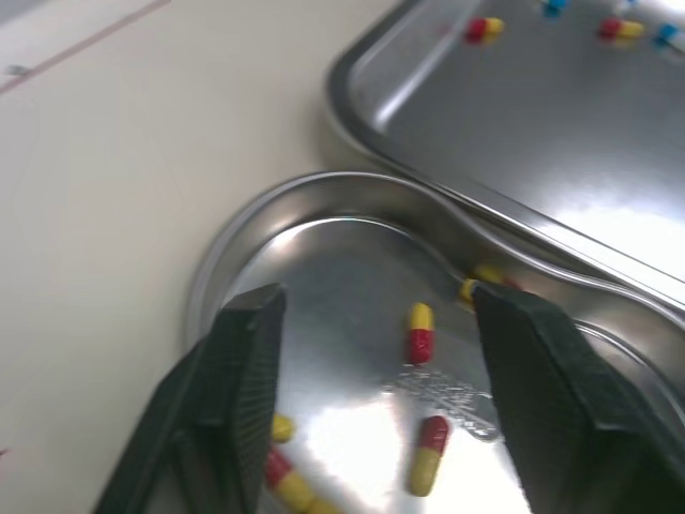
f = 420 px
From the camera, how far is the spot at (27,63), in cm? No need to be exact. roughly 21 centimeters
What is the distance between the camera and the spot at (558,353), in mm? roughly 66 millimeters
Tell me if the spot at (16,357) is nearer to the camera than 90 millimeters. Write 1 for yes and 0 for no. 0
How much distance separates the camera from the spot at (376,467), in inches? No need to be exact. roughly 5 inches
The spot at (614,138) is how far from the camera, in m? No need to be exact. roughly 0.21 meters
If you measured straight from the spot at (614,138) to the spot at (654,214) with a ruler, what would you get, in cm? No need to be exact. roughly 5 centimeters
